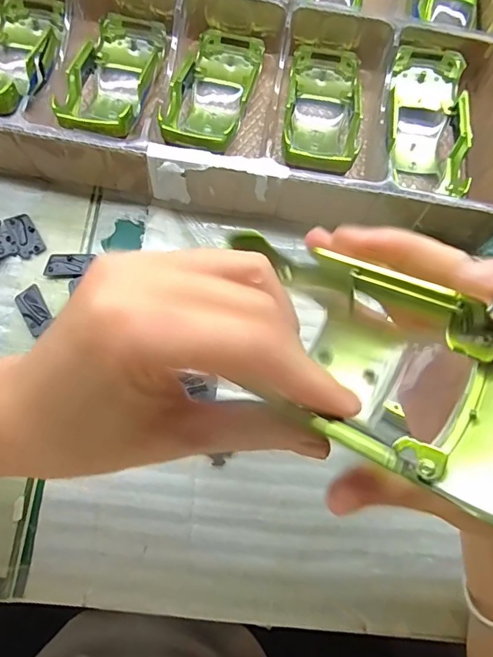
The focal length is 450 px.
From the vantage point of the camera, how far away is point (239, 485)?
28.0 cm

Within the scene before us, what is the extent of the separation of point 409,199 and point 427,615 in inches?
9.80

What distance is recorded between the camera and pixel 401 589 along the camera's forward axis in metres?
0.277

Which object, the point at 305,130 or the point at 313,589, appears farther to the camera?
the point at 305,130

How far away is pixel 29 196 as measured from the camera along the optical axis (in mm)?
319

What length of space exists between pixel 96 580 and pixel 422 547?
0.633 ft

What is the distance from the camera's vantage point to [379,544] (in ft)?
0.917

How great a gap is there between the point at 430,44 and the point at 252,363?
0.345 metres

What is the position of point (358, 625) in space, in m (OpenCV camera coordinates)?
(0.063, 0.170, 0.270)

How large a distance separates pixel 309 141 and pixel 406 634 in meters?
0.327

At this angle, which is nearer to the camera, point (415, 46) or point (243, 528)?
point (243, 528)

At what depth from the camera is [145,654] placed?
0.341 meters

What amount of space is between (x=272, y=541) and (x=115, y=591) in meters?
0.095

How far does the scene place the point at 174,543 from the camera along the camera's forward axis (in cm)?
26.5

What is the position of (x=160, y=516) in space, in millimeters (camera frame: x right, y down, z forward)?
(-51, 110, 268)

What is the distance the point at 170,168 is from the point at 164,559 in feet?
0.773

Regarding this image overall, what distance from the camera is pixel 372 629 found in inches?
10.62

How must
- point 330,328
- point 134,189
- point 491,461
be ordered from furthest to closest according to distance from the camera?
1. point 134,189
2. point 330,328
3. point 491,461

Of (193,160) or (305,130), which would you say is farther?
(305,130)

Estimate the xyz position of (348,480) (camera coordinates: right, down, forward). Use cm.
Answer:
(3.2, 4.8, 14.9)

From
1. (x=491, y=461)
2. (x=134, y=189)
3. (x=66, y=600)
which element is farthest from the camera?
(x=134, y=189)

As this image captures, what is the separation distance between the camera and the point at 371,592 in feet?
0.898

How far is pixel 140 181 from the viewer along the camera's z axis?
0.322 meters
